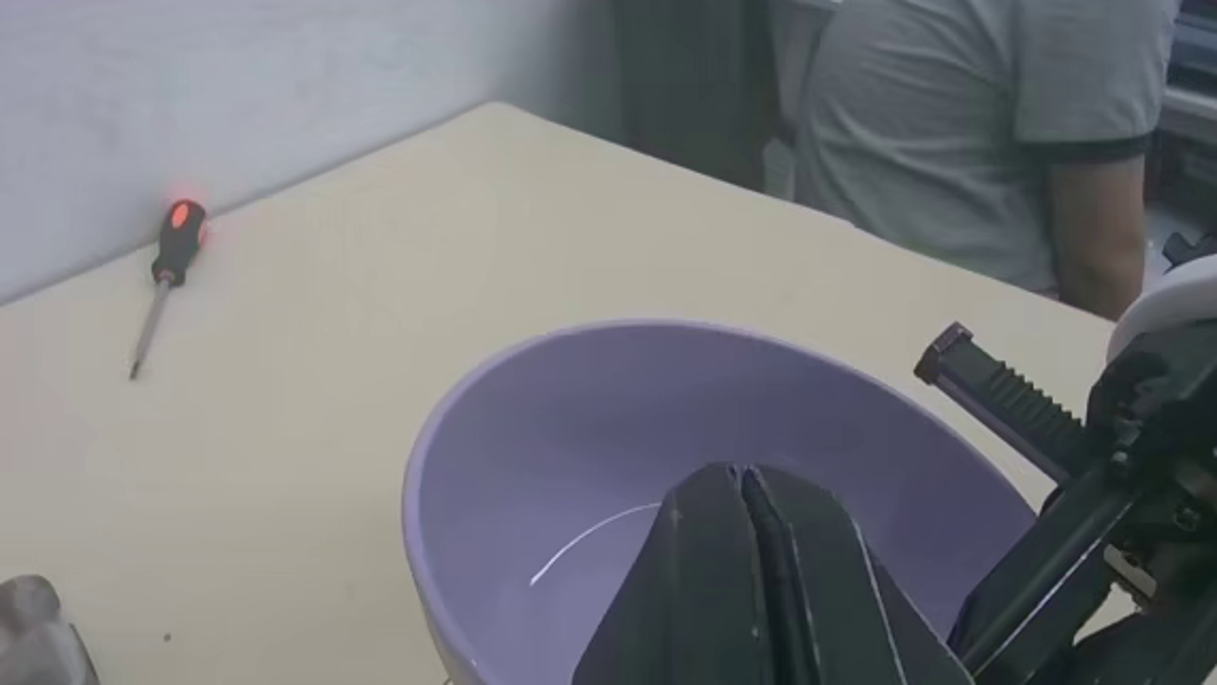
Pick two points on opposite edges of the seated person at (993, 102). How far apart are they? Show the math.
Real span ~ 34.8 cm
Edges: (808, 78), (1155, 124)
Span in pixels = sqrt((1155 - 808)**2 + (124 - 78)**2) = 350 px
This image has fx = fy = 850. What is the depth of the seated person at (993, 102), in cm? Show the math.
Distance = focal length * real span / span in pixels = 850 * 34.8 / 350 = 84.5 cm
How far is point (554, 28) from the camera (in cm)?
84.6
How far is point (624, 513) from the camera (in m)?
0.22
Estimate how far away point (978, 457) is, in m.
0.22
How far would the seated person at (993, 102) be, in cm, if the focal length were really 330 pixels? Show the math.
Distance = focal length * real span / span in pixels = 330 * 34.8 / 350 = 32.8 cm
